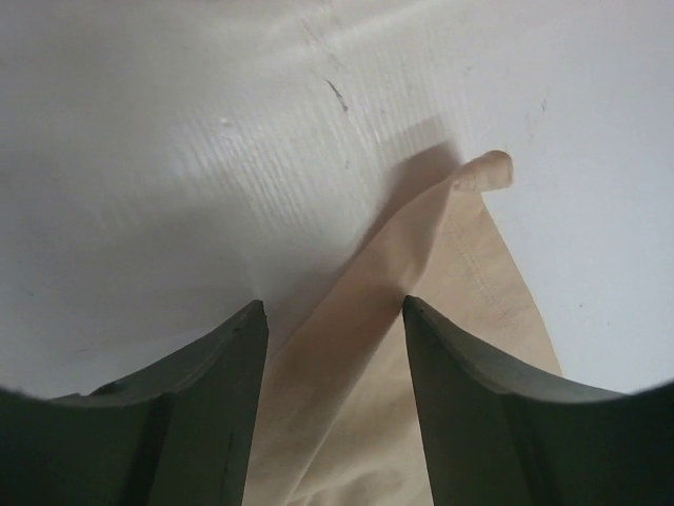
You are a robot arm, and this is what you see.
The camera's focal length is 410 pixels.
**Question:** What depth does the camera see the spot at (442, 43) at?
**Answer:** 158 mm

**Question:** What depth does the camera see the spot at (573, 387) at?
**Answer:** 70 mm

**Question:** What depth does the camera see the spot at (20, 207) at?
**Answer:** 113 mm

**Question:** What depth does the camera see the spot at (153, 78) at?
**Answer:** 119 mm

**Question:** What depth does the camera see the spot at (512, 189) at?
**Answer:** 193 mm

**Question:** What depth does the camera see the spot at (57, 353) at?
**Answer:** 125 mm

**Question:** dist the spot at (442, 43) to the spot at (153, 78)?
**Answer:** 107 mm

